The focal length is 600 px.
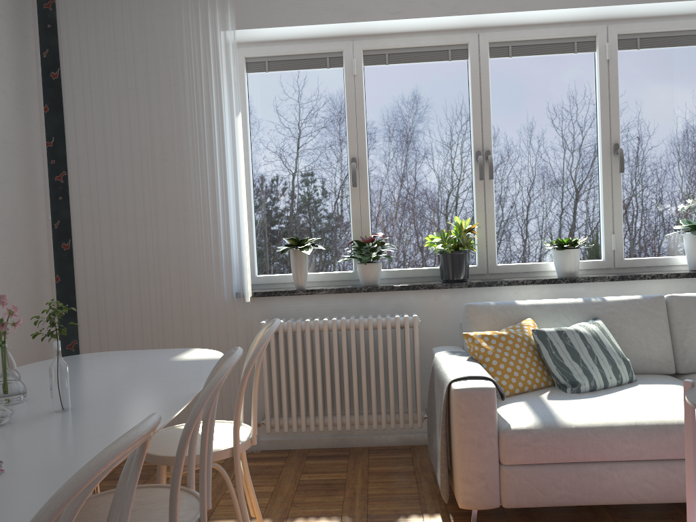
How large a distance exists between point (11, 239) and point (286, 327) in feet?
5.03

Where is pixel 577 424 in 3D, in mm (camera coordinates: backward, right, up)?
(-2366, 901, -600)

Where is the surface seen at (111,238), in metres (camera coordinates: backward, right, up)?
(-3.47, -1.36, 0.19)

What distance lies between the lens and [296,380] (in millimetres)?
3401

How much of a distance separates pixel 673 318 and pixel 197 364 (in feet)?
7.91

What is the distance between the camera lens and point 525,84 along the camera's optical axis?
12.0 ft

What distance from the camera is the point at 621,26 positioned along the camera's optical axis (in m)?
3.58

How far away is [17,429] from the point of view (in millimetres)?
1422

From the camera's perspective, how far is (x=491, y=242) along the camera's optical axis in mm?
3668

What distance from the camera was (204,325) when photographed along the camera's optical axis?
3461 mm

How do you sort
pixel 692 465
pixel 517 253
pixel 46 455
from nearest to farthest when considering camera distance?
1. pixel 46 455
2. pixel 692 465
3. pixel 517 253

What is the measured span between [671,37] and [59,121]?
12.0 feet

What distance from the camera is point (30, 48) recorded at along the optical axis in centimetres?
348

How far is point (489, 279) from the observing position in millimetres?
3591

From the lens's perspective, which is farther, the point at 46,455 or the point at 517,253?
the point at 517,253

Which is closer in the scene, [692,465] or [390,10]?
[692,465]

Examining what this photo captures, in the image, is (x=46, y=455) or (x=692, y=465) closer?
(x=46, y=455)

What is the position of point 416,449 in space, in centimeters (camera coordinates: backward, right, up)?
(-343, 39, -101)

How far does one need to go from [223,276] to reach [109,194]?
2.62 feet

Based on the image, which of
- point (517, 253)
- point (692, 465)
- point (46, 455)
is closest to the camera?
point (46, 455)

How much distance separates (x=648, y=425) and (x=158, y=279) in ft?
8.54

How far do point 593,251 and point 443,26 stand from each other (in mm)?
1625

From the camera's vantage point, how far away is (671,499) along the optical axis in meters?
2.34
